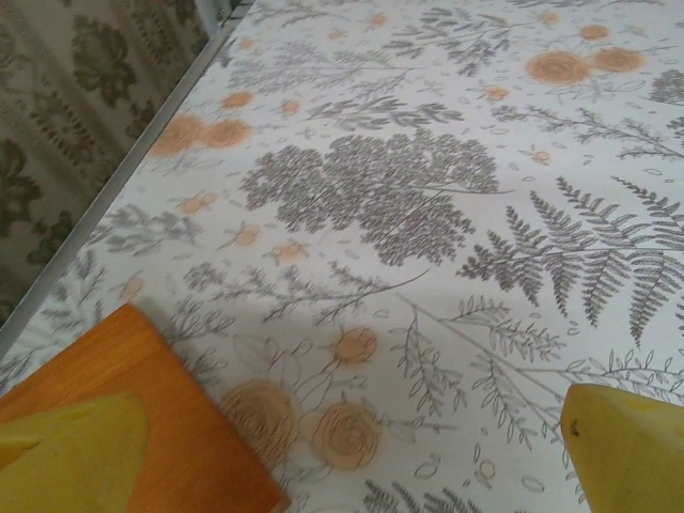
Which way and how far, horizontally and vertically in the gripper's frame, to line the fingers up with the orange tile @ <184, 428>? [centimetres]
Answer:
6.8 left, 6.5 down
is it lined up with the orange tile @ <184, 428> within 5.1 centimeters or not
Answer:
No.
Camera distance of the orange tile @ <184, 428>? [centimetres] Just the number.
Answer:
16.9
